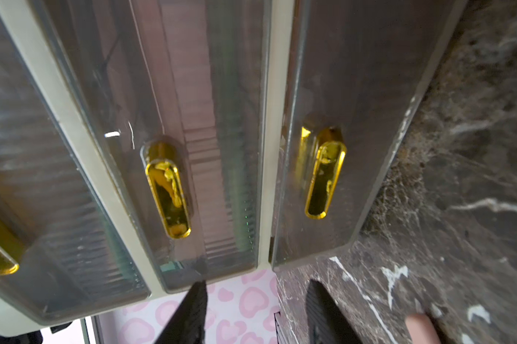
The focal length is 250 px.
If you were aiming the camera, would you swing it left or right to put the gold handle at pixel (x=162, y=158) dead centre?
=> left
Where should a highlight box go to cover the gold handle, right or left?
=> left
